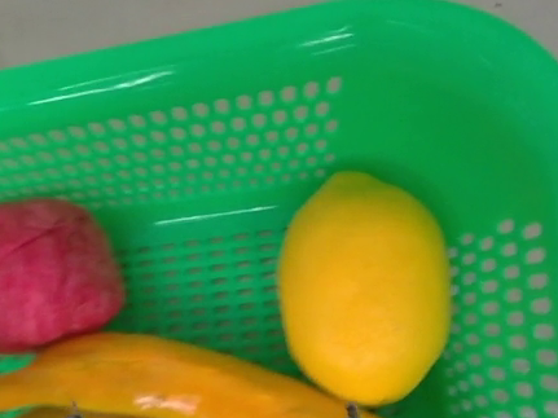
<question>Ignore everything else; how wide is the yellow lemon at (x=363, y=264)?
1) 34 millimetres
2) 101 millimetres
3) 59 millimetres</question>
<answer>3)</answer>
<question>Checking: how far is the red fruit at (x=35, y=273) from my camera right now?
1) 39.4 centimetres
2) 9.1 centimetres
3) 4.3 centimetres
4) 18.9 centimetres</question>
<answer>4)</answer>
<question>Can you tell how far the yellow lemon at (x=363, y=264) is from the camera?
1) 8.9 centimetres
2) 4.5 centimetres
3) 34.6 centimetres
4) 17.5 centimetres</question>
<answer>4)</answer>
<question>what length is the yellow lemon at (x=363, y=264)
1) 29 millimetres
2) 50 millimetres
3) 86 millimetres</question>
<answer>3)</answer>
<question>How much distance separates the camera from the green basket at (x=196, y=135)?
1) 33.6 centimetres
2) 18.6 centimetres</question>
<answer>2)</answer>
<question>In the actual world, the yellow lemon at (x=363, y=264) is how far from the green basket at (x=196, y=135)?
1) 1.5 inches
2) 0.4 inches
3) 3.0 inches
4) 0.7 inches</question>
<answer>3)</answer>
